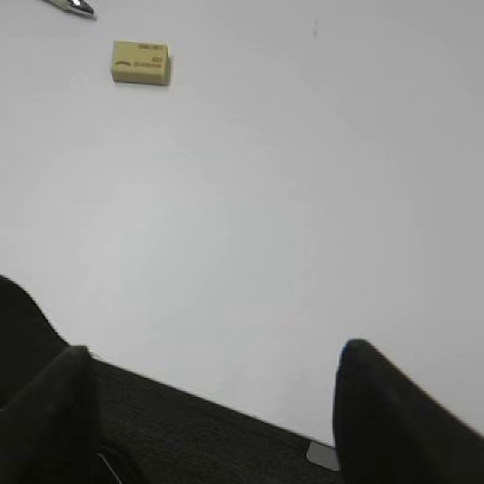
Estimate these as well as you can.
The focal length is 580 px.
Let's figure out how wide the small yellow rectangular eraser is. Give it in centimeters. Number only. 2.3
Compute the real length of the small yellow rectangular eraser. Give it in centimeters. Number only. 3.3
